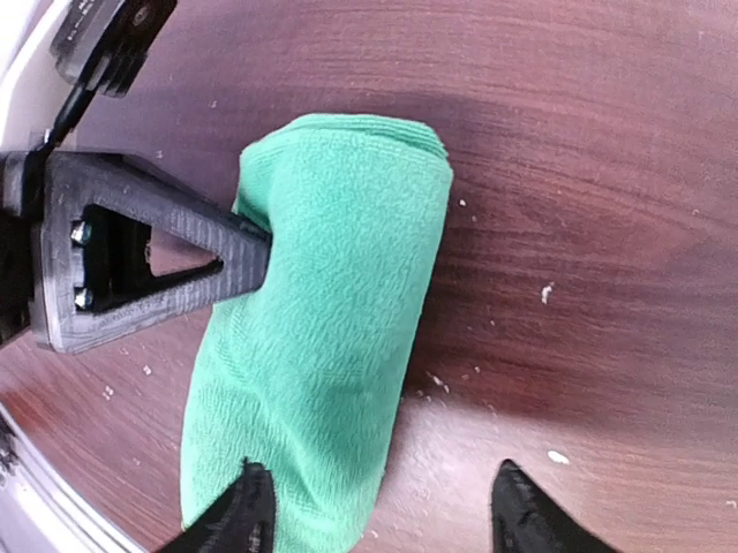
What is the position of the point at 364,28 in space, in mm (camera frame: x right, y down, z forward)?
(-5, -124, 170)

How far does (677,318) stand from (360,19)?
203 mm

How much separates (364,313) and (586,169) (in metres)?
0.107

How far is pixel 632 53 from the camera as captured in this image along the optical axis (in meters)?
0.131

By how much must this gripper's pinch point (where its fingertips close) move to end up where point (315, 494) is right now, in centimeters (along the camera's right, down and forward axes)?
(-2.2, 2.2, 2.7)

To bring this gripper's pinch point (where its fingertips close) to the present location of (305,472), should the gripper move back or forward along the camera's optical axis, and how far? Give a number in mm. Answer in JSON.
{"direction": "forward", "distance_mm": 27}

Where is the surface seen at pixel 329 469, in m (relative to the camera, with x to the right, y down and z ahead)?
(-0.015, 0.064, 0.117)

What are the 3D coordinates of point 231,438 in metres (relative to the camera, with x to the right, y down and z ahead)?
(-0.051, 0.059, 0.125)

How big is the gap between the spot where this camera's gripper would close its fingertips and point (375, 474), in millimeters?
40

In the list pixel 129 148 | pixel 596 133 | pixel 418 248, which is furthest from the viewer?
pixel 129 148

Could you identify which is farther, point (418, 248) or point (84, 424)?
point (84, 424)

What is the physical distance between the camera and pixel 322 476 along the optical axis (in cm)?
11.7

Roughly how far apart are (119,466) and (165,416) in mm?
81

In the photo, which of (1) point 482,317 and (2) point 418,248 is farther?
(1) point 482,317

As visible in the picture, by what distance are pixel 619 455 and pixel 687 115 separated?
0.149 metres

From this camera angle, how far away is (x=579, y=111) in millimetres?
139

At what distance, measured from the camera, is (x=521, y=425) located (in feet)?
0.468

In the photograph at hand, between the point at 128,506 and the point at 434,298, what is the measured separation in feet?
0.885

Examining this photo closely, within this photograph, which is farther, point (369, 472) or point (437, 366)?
point (437, 366)

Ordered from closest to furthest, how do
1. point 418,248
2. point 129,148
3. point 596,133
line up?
1. point 418,248
2. point 596,133
3. point 129,148

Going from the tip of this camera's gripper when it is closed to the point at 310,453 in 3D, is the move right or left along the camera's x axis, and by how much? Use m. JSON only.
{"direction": "left", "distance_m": 0.022}

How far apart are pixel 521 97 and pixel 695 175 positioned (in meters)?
0.084

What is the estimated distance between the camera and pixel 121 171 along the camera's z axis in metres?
0.102

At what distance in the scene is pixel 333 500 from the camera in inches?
4.69

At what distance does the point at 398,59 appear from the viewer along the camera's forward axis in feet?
0.541

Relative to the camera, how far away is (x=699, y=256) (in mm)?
122

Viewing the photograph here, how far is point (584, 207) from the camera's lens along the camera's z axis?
0.455 ft
